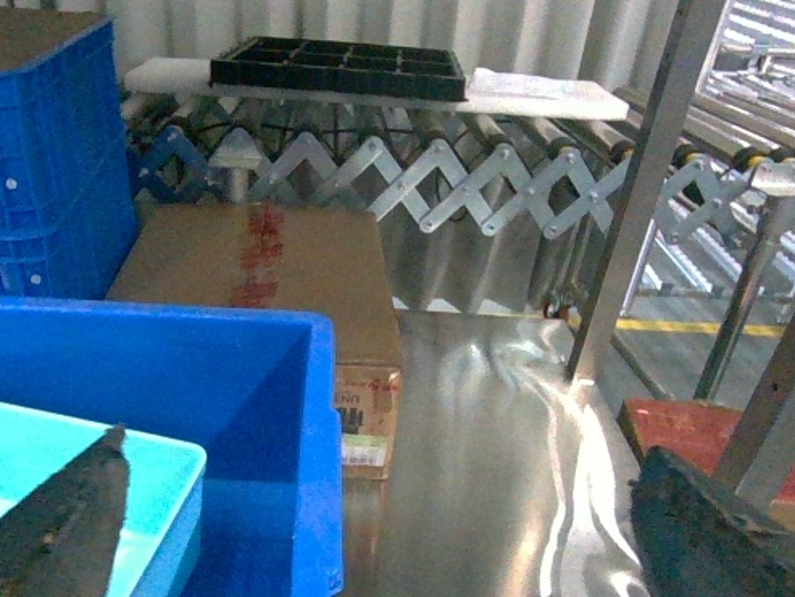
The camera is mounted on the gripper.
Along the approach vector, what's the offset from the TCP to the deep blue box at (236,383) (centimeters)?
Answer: Approx. 34.8 centimeters
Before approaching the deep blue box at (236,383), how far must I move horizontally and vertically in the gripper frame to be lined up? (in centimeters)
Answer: Left: 7.8 centimeters, down: 24.4 centimeters
